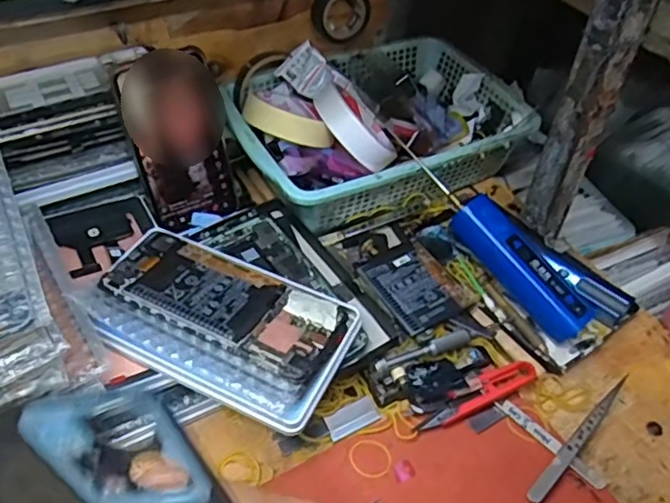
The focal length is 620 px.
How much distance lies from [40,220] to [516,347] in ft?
1.211

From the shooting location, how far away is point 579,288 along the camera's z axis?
495 mm

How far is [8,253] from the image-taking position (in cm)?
34.0

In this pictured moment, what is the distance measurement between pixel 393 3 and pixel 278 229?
0.289 metres

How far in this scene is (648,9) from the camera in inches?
16.21

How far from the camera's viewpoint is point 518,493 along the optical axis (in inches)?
15.73

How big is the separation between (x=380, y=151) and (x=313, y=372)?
0.238 metres

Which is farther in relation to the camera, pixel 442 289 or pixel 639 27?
pixel 442 289

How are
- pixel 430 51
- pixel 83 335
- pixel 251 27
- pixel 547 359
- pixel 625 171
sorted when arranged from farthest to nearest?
pixel 625 171 → pixel 430 51 → pixel 251 27 → pixel 547 359 → pixel 83 335

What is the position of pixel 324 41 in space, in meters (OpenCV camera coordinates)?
(-0.011, -0.208, 0.612)

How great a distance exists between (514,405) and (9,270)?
0.340m

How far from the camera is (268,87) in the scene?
59.9 cm

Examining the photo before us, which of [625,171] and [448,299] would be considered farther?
[625,171]

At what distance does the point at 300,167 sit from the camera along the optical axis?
0.544 metres

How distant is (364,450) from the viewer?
0.421m

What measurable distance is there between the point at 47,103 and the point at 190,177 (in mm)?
120

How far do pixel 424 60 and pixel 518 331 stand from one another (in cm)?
33.0

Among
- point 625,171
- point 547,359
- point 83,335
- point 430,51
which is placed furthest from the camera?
point 625,171

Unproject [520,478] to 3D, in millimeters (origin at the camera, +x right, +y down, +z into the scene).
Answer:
(123, 150, 407)

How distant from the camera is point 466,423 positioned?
0.434 m

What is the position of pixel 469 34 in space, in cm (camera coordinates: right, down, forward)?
(19.3, -31.2, 88.4)

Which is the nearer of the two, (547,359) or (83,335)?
(83,335)

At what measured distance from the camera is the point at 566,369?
47.1 centimetres
